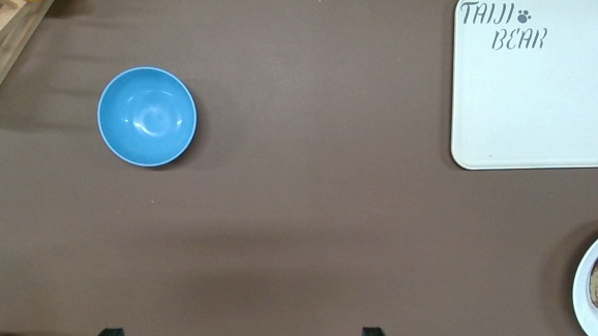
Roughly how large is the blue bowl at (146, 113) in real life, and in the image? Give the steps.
Physical size ≈ 13.3 cm
Opposite edges: (97, 116), (196, 116)
Size in the image = 196 - 97 = 99 px
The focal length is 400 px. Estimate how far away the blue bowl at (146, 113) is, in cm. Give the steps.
Distance = focal length · physical size / size in the image = 400 · 13.3 / 99 = 53.7 cm
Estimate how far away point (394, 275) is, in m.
0.63
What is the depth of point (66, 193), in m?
0.60
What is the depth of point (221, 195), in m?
0.61
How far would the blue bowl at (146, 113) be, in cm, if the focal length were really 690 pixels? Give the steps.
Distance = focal length · physical size / size in the image = 690 · 13.3 / 99 = 92.7 cm
